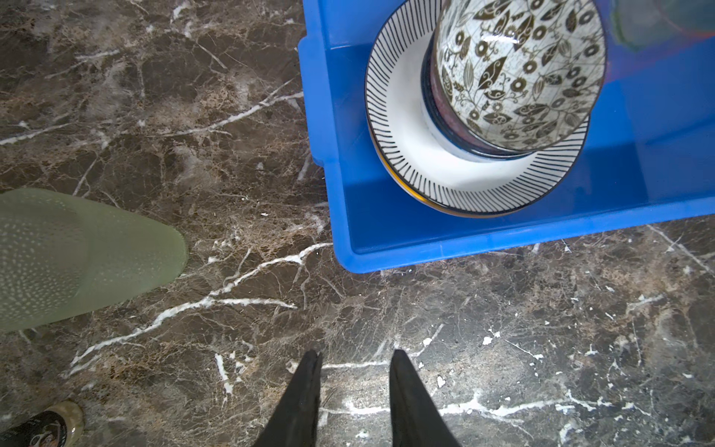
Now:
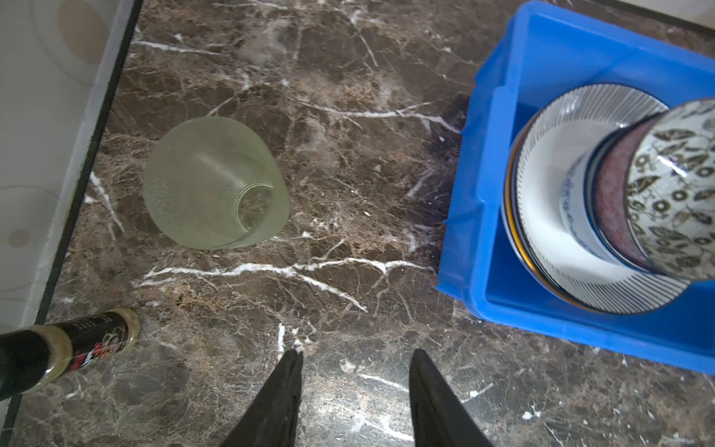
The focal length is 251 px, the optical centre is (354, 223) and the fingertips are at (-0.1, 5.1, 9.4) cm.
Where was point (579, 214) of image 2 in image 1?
[434, 129]
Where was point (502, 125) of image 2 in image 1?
[317, 77]
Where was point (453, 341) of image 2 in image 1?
[390, 300]
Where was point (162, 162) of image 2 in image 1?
out of view
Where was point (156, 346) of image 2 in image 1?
[105, 425]
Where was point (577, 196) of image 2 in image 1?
[425, 112]
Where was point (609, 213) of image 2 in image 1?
[446, 116]
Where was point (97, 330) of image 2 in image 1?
[21, 437]
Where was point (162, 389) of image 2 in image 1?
out of view
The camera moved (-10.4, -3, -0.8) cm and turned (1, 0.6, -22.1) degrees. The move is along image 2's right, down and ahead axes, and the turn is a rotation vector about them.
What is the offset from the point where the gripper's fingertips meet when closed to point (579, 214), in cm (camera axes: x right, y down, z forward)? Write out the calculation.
Same point in image 1: (434, 129)
Lens distortion: small
Without the rotation = (434, 129) rotated by (-1, -0.6, 22.1) degrees = (459, 170)
Disparity in x = 459 - 579 = -120 px
Pixels from centre = 459 - 354 = 105 px
Depth = (focal length * move right - pixels from centre * move ahead) / disparity = (251 * (-10.4) - 105 * (-0.8)) / (-120) = (-2610.4 - (-84)) / (-120) = -2526.4 / (-120) = 21.1 cm
Right of the camera = (x - centre x) * depth / focal length = (579 - 354) * 21.1 / 251 = 18.9 cm
Down from the camera = (y - centre y) * depth / focal length = (214 - 223) * 21.1 / 251 = -0.8 cm
From the fingertips = (right, down, depth) - fingertips = (18.9, -0.8, 21.1) - (-0.1, 5.1, 9.4) = (19.0, -5.9, 11.7) cm
Would the fingertips close on that exact spot? no
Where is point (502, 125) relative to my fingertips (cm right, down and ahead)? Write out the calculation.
Same point in image 1: (317, 77)
Lens distortion: small
Without the rotation = (317, 77) rotated by (-1, -0.6, 22.1) degrees = (371, 79)
Disparity in x = 371 - 502 = -131 px
Pixels from centre = 371 - 354 = 17 px
Depth = (focal length * move right - pixels from centre * move ahead) / disparity = (251 * (-10.4) - 17 * (-0.8)) / (-131) = (-2610.4 - (-13.6)) / (-131) = -2596.8 / (-131) = 19.8 cm
Right of the camera ~ 11.8 cm
Down from the camera ~ -7.3 cm
From the fingertips = (right, down, depth) - fingertips = (11.8, -7.3, 19.8) - (-0.1, 5.1, 9.4) = (11.9, -12.4, 10.4) cm
Would the fingertips close on that exact spot? no
